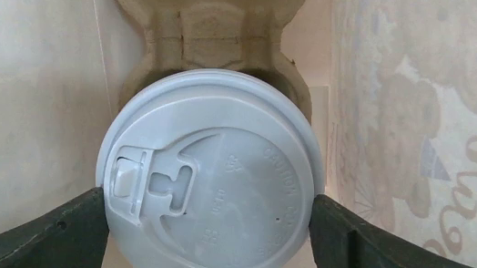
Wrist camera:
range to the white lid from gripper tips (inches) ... 0.6
